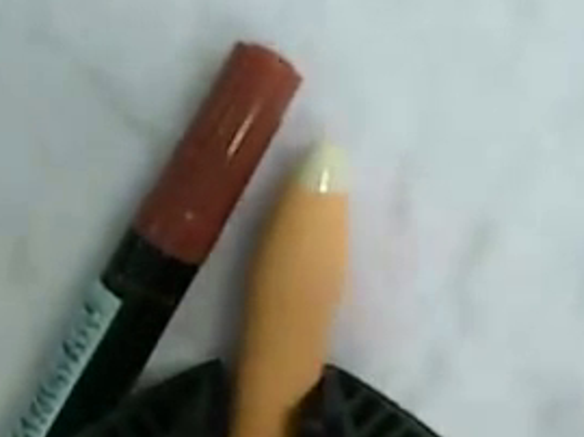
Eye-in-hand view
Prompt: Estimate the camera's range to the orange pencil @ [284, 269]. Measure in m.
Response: 0.116

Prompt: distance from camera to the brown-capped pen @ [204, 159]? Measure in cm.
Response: 11.3

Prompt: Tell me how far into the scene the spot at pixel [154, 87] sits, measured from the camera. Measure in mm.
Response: 116

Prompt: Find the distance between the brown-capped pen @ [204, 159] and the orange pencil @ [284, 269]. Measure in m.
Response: 0.016

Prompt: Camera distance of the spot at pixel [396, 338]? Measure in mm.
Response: 120

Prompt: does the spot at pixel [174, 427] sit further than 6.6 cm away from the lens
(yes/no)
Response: yes

